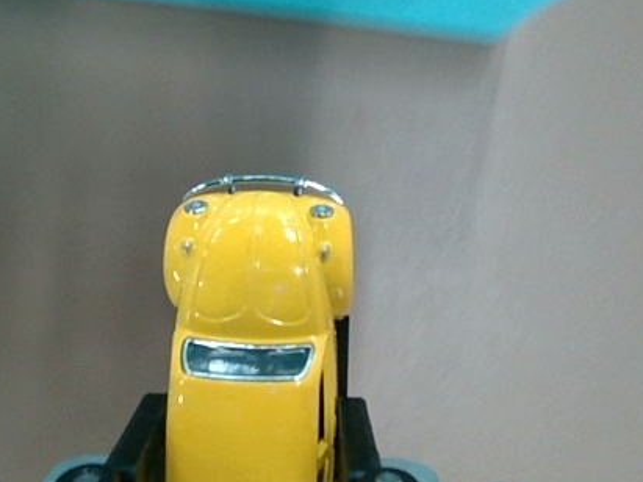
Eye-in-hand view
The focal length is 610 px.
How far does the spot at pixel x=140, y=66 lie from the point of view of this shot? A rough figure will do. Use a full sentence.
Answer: From where the picture was taken, the spot at pixel x=140, y=66 is about 27 centimetres away.
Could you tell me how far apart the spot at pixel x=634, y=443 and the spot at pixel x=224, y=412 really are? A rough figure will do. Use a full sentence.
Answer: In the real scene, the spot at pixel x=634, y=443 and the spot at pixel x=224, y=412 are separated by 22 centimetres, point to point.
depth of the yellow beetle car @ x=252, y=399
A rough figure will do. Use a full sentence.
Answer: The z-distance from the camera to the yellow beetle car @ x=252, y=399 is 14 centimetres.
